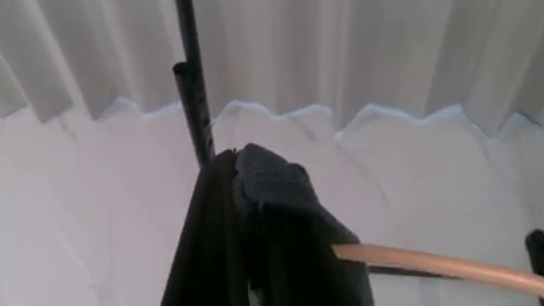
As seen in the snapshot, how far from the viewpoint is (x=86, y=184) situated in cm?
148.4

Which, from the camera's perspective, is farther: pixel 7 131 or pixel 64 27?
pixel 7 131

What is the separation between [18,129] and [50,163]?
200mm

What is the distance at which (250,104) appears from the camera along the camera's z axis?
1646 mm

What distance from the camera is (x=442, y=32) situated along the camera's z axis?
1336 mm

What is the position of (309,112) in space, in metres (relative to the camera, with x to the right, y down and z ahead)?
(0.108, -0.122, 1.625)

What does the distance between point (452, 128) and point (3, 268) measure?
4.364 ft

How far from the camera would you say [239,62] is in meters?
1.513

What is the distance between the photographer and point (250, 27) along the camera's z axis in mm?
1397

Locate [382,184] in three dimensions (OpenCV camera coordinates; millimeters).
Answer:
(296, 87, 1470)

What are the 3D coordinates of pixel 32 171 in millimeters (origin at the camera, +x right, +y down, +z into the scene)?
(-743, 55, 1513)

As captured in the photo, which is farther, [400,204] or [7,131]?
[7,131]

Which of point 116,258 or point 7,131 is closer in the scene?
point 116,258

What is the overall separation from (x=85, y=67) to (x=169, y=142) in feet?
1.117

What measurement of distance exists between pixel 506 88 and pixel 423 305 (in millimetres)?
605

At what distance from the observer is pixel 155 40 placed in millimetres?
1457

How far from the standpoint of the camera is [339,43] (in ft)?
4.512

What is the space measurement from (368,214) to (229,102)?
54.9 centimetres

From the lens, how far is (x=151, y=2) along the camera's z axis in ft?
4.456

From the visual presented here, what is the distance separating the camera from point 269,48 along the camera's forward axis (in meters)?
1.433

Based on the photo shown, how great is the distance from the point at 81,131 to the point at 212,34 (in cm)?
55.0
